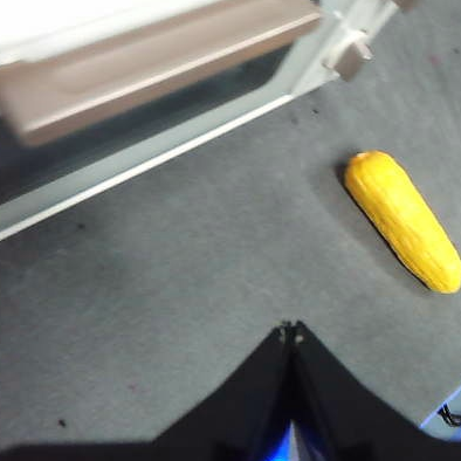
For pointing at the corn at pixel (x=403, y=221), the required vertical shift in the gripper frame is down.
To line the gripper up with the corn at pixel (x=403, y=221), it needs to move 87 mm to the right.
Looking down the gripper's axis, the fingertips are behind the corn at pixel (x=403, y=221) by 288 mm.
